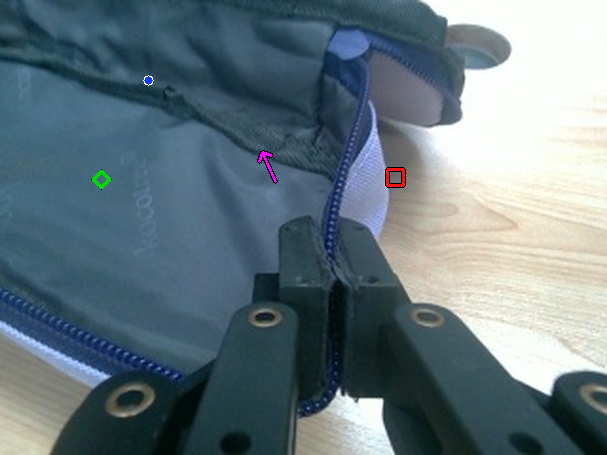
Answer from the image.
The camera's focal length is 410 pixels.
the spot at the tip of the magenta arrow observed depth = 18.9cm
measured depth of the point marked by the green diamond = 18.3cm
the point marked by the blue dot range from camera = 20.9cm
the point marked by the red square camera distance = 20.3cm
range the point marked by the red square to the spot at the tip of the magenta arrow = 6.6cm
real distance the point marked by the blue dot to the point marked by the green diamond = 6.1cm
